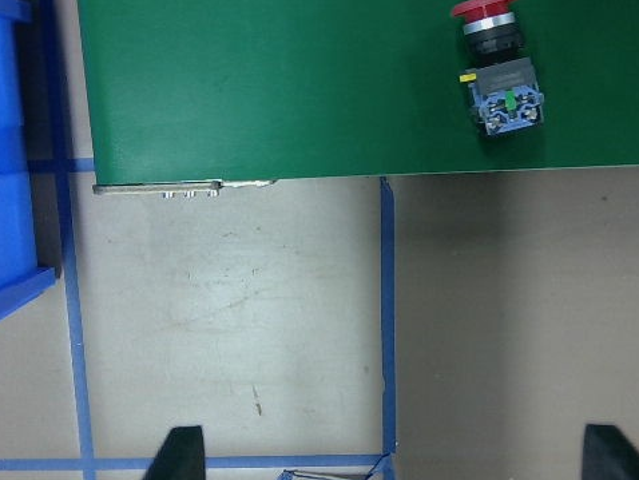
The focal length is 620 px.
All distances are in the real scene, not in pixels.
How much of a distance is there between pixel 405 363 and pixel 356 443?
7.7cm

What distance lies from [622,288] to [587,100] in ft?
0.54

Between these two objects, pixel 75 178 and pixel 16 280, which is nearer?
pixel 16 280

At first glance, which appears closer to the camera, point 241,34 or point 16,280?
point 241,34

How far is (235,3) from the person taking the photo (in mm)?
369

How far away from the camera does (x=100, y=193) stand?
1.297 ft

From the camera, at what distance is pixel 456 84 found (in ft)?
1.22

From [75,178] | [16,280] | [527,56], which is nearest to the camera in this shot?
[527,56]

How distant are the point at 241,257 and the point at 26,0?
0.776ft

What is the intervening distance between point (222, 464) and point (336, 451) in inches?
3.59

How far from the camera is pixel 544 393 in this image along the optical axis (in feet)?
1.57

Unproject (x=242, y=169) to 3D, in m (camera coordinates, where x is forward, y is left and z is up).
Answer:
(0.387, 0.048, 0.044)

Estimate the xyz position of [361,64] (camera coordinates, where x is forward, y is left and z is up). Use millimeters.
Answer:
(372, -26, 106)

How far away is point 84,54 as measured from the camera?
38.0cm

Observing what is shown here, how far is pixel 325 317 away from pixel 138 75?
21.9 cm

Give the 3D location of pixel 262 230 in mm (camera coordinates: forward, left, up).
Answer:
(466, 42, 7)

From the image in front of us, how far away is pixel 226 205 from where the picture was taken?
46.3 centimetres

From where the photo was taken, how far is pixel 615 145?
372 mm

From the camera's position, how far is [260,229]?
0.47 metres

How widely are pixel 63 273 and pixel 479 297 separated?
31.5 cm

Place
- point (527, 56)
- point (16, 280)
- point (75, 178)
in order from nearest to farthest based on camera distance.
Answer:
1. point (527, 56)
2. point (16, 280)
3. point (75, 178)

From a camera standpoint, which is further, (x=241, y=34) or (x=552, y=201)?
(x=552, y=201)

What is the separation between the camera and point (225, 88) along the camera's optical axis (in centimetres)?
37.9
